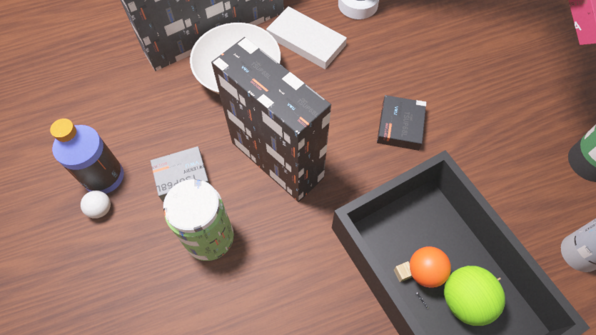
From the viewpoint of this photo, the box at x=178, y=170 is 75.8 centimetres away.
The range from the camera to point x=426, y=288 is 69.3 centimetres.
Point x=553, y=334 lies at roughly 62.7 centimetres from the camera.
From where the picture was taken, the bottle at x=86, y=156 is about 67.2 centimetres away.
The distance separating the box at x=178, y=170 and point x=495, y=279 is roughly 50.0 centimetres.
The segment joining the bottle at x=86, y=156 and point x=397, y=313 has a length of 48.6 centimetres.
